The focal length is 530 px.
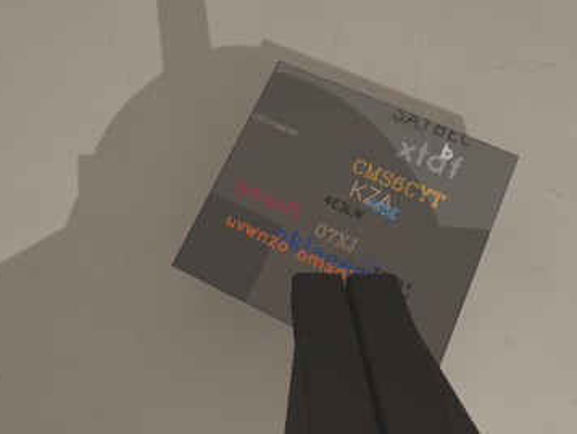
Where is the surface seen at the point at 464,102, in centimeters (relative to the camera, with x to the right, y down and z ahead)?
(6.6, -4.3, 20.1)

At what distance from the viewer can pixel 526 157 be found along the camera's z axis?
0.196 m

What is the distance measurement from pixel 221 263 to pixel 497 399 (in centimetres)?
9.9

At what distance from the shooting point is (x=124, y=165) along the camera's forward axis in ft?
0.656

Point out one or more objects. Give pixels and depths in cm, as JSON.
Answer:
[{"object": "box", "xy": [347, 202], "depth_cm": 15.8}]

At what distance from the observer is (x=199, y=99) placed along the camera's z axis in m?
0.204

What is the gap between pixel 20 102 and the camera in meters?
0.207

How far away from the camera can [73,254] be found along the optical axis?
0.194 metres

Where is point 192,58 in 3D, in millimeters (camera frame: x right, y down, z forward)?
(-39, -64, 208)

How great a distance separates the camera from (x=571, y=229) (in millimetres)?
190

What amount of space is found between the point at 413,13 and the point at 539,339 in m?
0.127

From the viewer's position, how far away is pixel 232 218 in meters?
0.158

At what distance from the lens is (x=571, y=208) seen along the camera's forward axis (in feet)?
0.629
